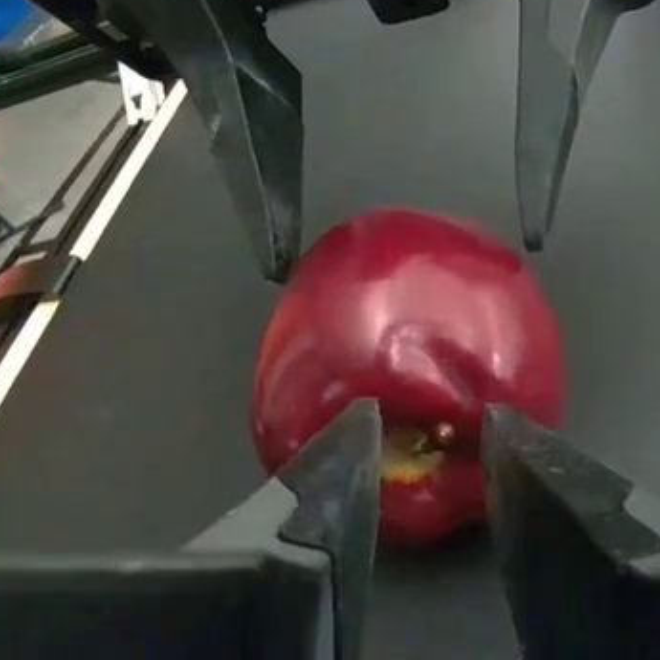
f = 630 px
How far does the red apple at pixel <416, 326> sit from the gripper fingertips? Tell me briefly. Estimated at 2.1 cm.
